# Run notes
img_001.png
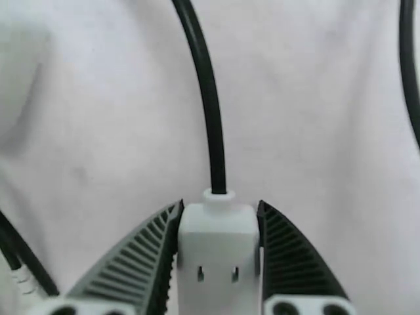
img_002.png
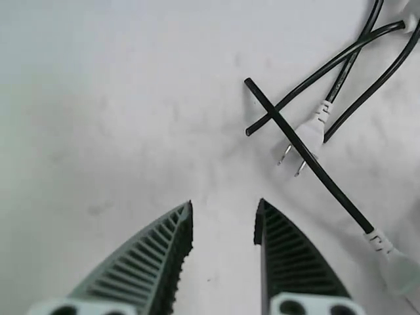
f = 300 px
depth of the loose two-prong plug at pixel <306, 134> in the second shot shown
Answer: about 17.2 centimeters
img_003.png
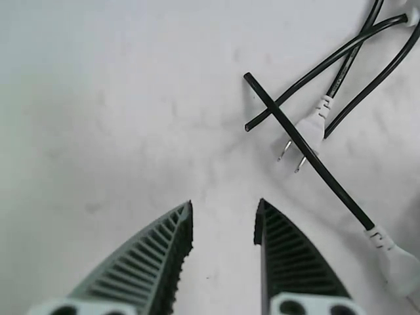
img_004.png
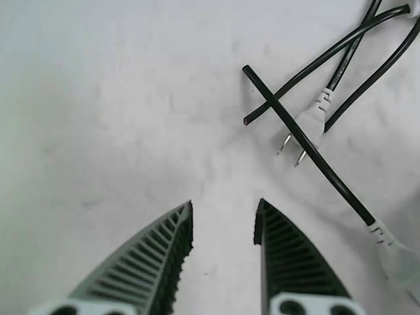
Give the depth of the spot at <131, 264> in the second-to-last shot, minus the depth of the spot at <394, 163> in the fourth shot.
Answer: -7.3 centimeters
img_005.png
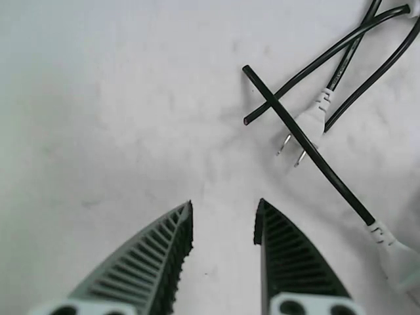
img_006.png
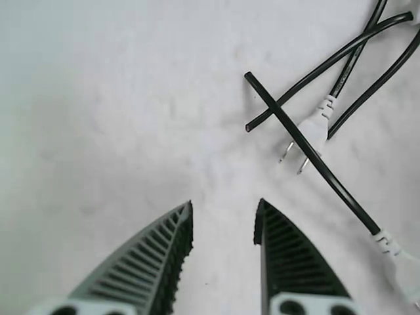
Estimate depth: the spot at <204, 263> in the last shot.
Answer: about 16.8 centimeters
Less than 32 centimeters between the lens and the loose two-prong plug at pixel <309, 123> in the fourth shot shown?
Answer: yes
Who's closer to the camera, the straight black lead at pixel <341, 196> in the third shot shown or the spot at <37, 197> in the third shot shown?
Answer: the straight black lead at pixel <341, 196> in the third shot shown
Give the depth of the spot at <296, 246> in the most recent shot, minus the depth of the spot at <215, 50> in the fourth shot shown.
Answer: -7.4 centimeters
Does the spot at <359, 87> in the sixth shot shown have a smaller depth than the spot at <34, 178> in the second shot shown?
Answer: yes
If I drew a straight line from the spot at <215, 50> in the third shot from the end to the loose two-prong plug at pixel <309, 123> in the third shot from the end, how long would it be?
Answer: about 6.9 centimeters
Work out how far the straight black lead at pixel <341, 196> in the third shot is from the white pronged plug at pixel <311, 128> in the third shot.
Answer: about 4.0 centimeters
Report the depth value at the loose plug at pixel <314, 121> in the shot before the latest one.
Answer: about 16.6 centimeters
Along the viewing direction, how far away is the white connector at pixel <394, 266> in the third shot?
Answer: about 16.1 centimeters
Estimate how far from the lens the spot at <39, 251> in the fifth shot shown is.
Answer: about 18.2 centimeters
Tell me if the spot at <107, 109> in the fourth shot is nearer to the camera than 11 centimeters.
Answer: no
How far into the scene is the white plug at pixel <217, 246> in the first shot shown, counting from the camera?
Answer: about 10.0 centimeters
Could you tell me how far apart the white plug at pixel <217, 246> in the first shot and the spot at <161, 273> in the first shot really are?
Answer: about 2.0 centimeters
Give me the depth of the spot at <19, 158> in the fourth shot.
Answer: about 18.7 centimeters
